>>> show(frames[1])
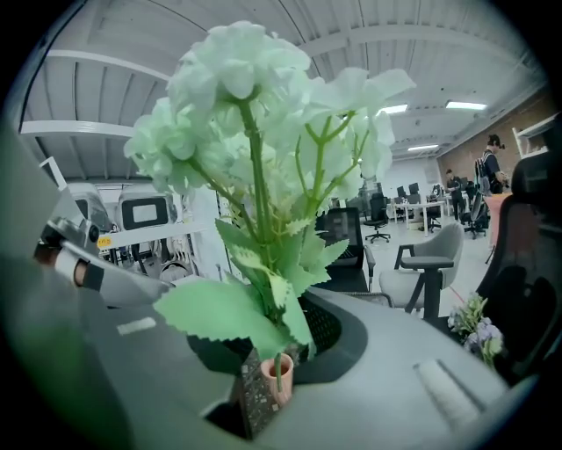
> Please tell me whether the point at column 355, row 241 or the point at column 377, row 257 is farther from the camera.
the point at column 377, row 257
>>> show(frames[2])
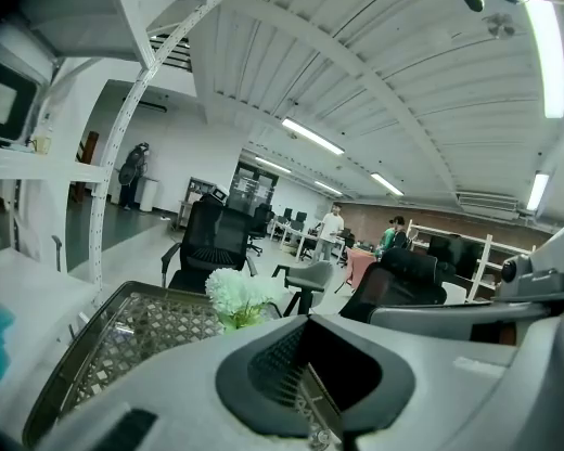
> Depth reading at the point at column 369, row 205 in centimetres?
~495.7 cm
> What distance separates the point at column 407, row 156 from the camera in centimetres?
~247.7 cm
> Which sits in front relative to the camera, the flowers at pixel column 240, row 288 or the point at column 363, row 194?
the flowers at pixel column 240, row 288
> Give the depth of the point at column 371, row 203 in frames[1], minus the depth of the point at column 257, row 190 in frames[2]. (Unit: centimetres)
-202.4 cm
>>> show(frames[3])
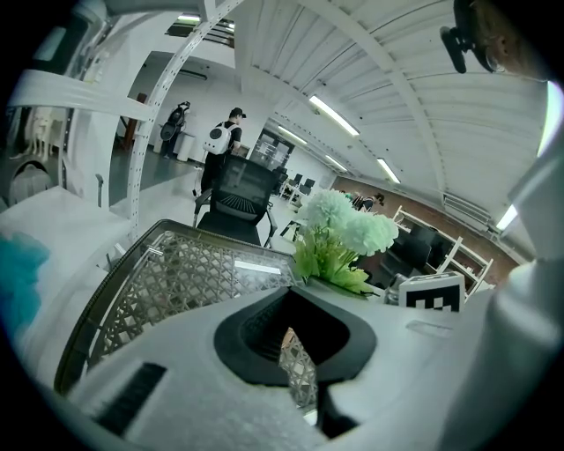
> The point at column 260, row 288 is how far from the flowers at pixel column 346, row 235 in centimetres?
~36.9 cm
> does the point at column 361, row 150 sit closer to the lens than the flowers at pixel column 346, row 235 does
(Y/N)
N
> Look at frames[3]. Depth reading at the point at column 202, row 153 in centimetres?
~314.3 cm
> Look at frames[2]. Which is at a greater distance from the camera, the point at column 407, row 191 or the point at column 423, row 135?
the point at column 407, row 191
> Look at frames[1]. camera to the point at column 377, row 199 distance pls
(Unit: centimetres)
~294.0 cm
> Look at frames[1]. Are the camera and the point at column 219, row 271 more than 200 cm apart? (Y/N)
N
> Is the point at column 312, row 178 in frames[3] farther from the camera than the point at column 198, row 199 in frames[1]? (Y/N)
Y
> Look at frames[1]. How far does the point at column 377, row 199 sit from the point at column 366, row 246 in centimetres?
~281.2 cm
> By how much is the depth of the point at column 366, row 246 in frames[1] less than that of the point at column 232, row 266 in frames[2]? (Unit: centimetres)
33.3 cm
